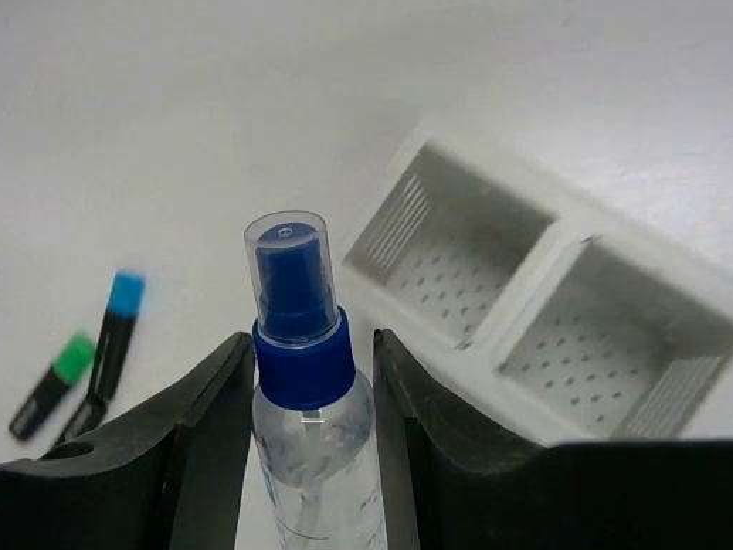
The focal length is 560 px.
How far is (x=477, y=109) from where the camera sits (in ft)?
1.356

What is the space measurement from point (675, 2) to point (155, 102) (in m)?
0.410

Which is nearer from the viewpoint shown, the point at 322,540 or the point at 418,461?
the point at 418,461

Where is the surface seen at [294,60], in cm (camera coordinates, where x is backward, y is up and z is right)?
(-45.6, 17.7, -6.0)

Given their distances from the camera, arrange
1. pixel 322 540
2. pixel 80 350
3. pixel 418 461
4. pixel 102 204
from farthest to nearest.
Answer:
pixel 102 204 → pixel 80 350 → pixel 322 540 → pixel 418 461

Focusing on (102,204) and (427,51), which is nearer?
(427,51)

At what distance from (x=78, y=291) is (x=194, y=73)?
21.5 centimetres

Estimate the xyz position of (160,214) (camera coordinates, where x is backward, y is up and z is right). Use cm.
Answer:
(-46.2, 5.1, -17.3)

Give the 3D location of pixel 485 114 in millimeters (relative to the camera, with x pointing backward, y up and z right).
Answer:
(-412, 117, 86)

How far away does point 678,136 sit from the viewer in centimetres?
37.9

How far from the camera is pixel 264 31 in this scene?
0.467 m

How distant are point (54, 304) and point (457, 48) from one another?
39.7 cm

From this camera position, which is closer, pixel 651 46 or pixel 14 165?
pixel 651 46

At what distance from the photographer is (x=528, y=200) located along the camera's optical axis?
268mm

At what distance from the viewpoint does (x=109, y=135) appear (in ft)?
1.603

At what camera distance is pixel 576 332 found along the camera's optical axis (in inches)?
14.17

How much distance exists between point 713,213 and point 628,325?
3.72 inches

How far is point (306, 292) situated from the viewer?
11.9 centimetres

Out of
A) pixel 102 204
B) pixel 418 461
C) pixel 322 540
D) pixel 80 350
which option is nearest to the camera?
pixel 418 461

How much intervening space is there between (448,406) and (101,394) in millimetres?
421

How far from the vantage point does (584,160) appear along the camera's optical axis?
1.281 ft

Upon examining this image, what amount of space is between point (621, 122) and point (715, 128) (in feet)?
0.184

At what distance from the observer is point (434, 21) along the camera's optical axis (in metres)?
0.432
